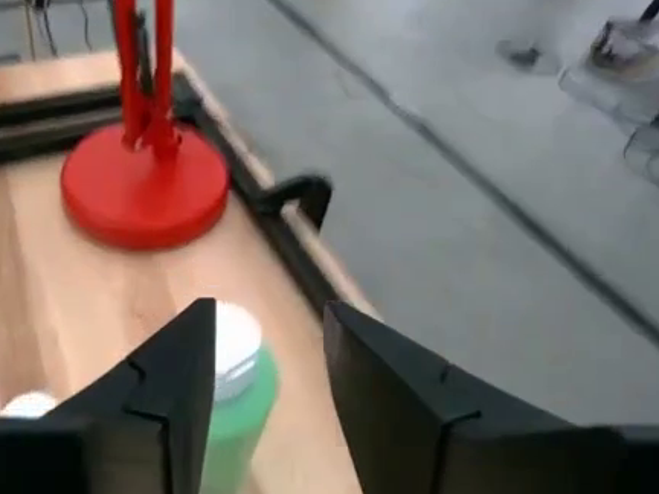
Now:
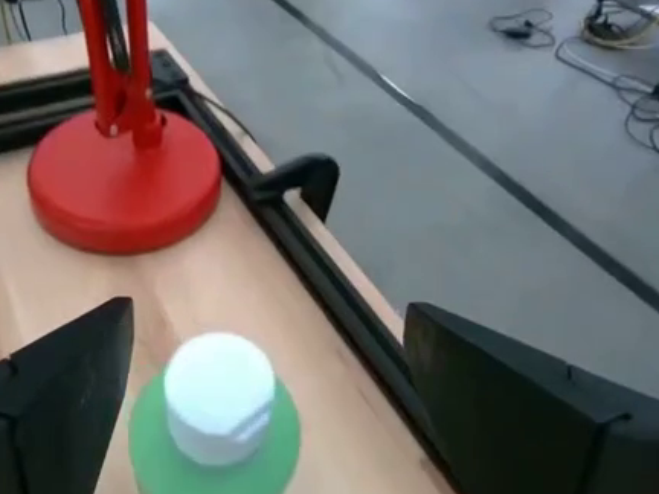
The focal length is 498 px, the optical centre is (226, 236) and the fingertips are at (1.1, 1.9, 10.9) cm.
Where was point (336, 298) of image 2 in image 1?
[320, 298]
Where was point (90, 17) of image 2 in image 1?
[125, 48]
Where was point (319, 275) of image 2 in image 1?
[309, 278]
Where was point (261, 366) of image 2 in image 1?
[252, 328]
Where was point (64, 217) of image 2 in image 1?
[91, 217]
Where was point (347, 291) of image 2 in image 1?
[330, 292]
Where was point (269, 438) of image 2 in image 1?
[254, 384]
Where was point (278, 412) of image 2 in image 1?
[261, 367]
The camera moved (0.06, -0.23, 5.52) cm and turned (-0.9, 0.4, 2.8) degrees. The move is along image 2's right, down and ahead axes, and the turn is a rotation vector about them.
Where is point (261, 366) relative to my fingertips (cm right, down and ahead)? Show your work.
Match in image 1: (252, 328)
Lens distortion: small
Without the rotation = (252, 328) rotated by (0.9, -0.4, -2.8) degrees = (253, 319)
Parallax in y = 319 − 366 = -47 px
Pixels from centre = 319 − 236 = 83 px
Depth = (focal length × move down − pixels from centre × move ahead) / parallax = (498 × (-0.23) − 83 × 5.52) / (-47) = (-114.54 − 458.16) / (-47) = -572.7 / (-47) = 12.2 cm
Right of the camera = (x − centre x) × depth / focal length = (261 − 226) × 12.2 / 498 = 0.9 cm
Down from the camera = (y − centre y) × depth / focal length = (366 − 236) × 12.2 / 498 = 3.2 cm
From the fingertips = (right, down, depth) − fingertips = (0.9, 3.2, 12.2) − (1.1, 1.9, 10.9) = (-0.2, 1.3, 1.3) cm
Would closing now pinch that exact spot? maybe
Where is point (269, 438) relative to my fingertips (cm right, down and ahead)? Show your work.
Match in image 1: (254, 384)
Lens distortion: small
Without the rotation = (254, 384) rotated by (0.9, -0.4, -2.8) degrees = (257, 374)
Parallax in y = 374 − 438 = -64 px
Pixels from centre = 374 − 236 = 138 px
Depth = (focal length × move down − pixels from centre × move ahead) / parallax = (498 × (-0.23) − 138 × 5.52) / (-64) = (-114.54 − 761.76) / (-64) = -876.3 / (-64) = 13.7 cm
Right of the camera = (x − centre x) × depth / focal length = (269 − 226) × 13.7 / 498 = 1.2 cm
Down from the camera = (y − centre y) × depth / focal length = (438 − 236) × 13.7 / 498 = 5.6 cm
From the fingertips = (right, down, depth) − fingertips = (1.2, 5.6, 13.7) − (1.1, 1.9, 10.9) = (0.1, 3.7, 2.8) cm
Would closing now pinch that exact spot? no
